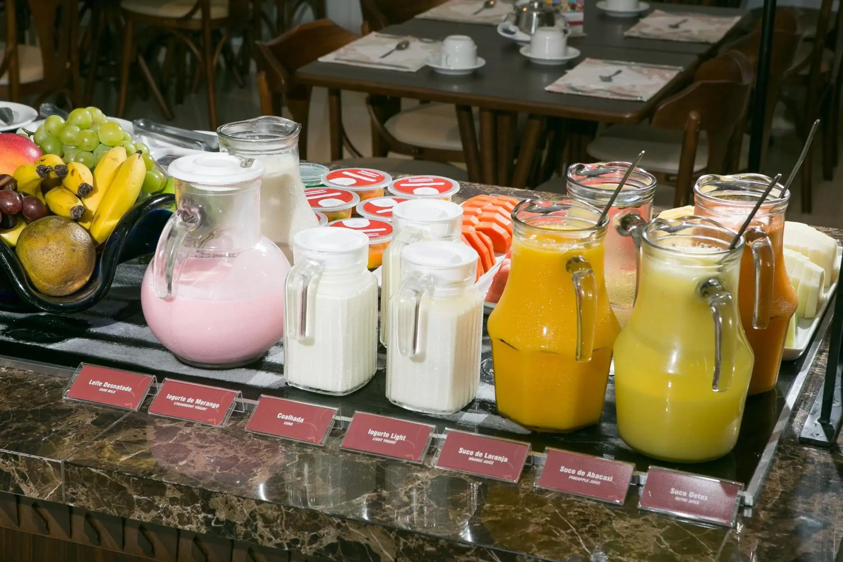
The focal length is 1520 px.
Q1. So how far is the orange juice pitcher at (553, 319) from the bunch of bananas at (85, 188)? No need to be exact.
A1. Roughly 0.6 metres

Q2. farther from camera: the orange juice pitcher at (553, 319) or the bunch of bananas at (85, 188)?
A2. The bunch of bananas

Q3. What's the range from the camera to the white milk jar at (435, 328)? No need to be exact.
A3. Roughly 1.6 metres

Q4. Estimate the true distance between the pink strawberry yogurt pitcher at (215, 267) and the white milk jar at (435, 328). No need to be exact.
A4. Roughly 0.3 metres

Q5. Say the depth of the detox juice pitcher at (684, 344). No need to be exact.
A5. Roughly 1.5 metres

